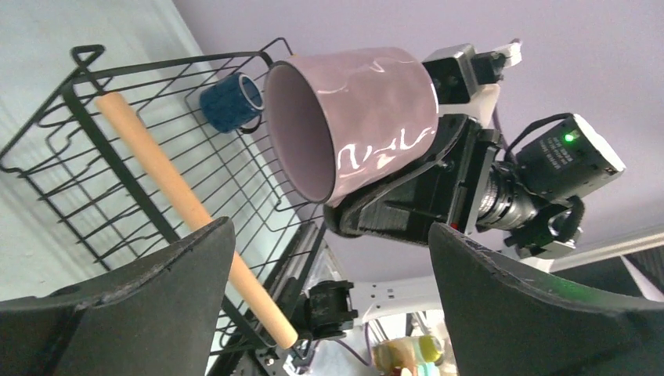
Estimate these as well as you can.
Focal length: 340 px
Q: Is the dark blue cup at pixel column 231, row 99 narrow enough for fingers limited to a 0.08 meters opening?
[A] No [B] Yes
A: [A]
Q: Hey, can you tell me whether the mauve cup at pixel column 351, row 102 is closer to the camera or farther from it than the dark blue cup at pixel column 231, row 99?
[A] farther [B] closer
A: [B]
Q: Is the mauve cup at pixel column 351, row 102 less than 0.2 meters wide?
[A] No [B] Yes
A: [B]
